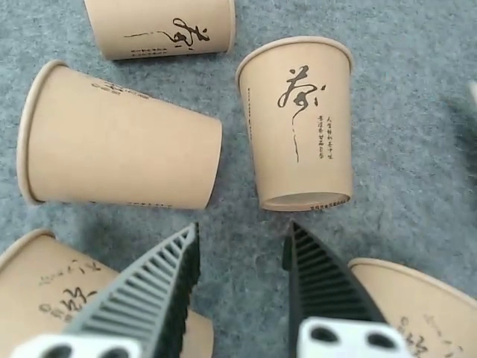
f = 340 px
the tan paper cup seen at (x=98, y=141) grip opening = 54 millimeters
the tan paper cup seen at (x=98, y=141) range from camera = 144 millimeters
